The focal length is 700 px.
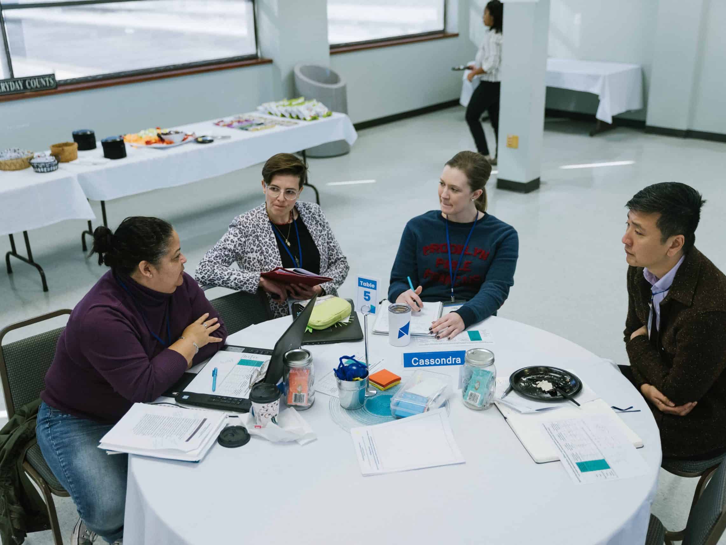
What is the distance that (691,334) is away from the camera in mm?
2093

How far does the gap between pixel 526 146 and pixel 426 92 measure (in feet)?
12.5

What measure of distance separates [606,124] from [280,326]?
7576mm

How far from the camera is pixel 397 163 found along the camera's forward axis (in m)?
7.45

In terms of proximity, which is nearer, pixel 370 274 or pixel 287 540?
pixel 287 540

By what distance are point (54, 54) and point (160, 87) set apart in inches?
38.1

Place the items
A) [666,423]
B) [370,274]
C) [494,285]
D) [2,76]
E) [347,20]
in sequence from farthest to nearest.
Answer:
[347,20]
[2,76]
[370,274]
[494,285]
[666,423]

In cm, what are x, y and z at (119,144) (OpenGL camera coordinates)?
(-170, 89, -487)

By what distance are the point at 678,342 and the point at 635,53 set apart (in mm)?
7413

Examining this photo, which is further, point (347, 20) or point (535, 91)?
point (347, 20)

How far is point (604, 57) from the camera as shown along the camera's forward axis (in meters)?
8.85

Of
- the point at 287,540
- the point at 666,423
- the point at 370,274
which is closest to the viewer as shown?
the point at 287,540

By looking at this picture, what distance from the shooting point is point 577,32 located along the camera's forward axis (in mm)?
9012

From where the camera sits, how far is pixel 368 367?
7.10 feet

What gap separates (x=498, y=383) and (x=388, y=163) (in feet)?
18.3

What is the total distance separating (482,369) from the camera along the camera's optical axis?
197 centimetres

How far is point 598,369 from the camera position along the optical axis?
2192mm

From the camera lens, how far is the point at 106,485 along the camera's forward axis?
203 cm

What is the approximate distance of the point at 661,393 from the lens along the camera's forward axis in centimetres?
224

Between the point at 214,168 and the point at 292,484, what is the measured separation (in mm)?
4035

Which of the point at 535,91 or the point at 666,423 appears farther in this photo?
the point at 535,91

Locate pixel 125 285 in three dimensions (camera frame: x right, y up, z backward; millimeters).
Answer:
(-732, -40, -2152)

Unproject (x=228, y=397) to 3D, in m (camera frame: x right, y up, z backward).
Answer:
(-0.40, -0.37, -2.05)
